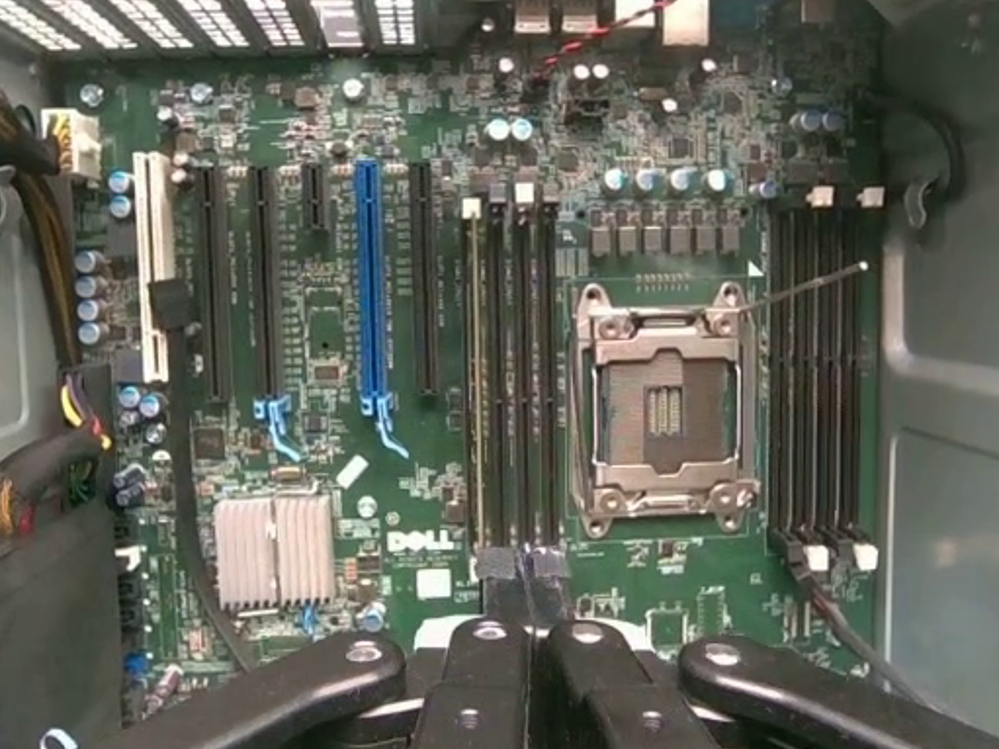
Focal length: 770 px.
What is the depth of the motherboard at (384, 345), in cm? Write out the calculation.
Actual size ≈ 32.2 cm
Edges: (88, 356), (877, 328)
Apparent size = √((877 - 88)² + (356 - 328)²) = 789 px
Distance = focal length × actual size / apparent size = 770 × 32.2 / 789 = 31.4 cm
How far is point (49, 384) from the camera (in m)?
0.293
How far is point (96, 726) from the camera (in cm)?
26.6
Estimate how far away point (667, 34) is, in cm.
27.8
